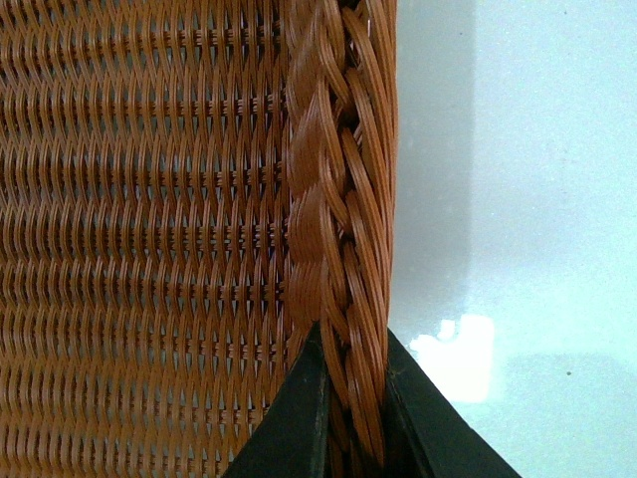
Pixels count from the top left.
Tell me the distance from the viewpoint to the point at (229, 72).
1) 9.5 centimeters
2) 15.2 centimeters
2

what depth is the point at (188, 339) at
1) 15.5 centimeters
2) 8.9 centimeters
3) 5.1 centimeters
1

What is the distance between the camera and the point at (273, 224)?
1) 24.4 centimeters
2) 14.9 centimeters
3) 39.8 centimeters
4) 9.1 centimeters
2

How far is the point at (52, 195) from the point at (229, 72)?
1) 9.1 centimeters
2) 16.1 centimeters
1

